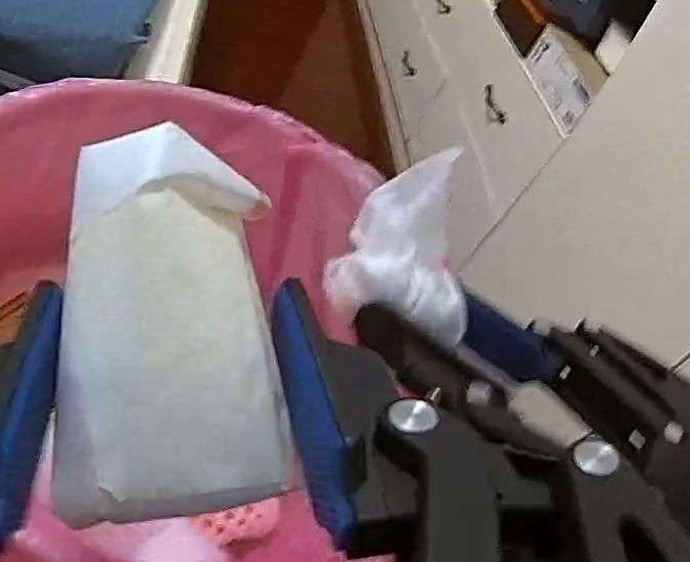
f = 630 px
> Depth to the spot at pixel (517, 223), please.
Close to 111 cm.
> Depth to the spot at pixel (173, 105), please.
Close to 28 cm.
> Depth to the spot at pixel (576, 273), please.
Close to 94 cm.
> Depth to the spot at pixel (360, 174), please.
Close to 30 cm.
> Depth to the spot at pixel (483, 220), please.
Close to 123 cm.
